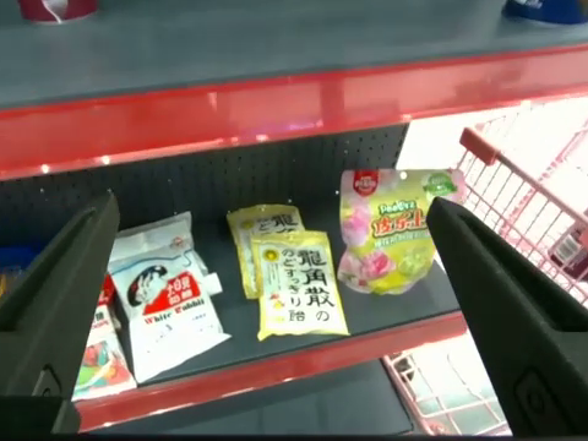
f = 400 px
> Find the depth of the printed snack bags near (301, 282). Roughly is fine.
approx. 62 centimetres
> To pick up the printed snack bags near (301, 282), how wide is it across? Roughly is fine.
approx. 13 centimetres
